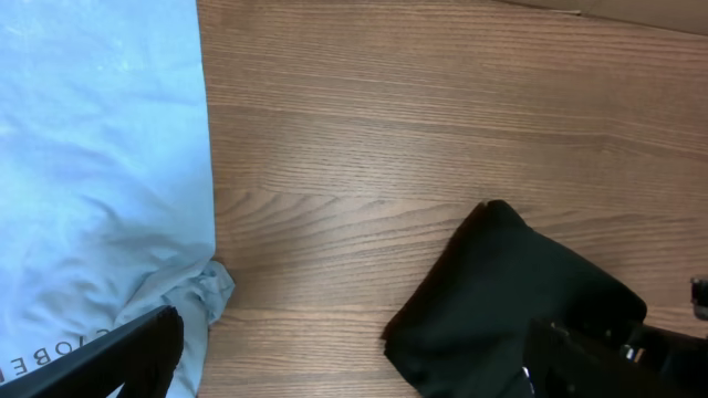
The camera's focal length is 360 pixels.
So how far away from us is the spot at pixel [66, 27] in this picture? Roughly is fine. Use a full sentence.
The estimated depth of the spot at pixel [66, 27] from the camera is 338 millimeters.

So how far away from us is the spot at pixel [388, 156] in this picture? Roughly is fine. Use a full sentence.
The estimated depth of the spot at pixel [388, 156] from the camera is 412 millimeters.

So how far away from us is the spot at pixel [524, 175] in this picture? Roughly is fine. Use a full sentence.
The estimated depth of the spot at pixel [524, 175] from the camera is 446 millimeters.

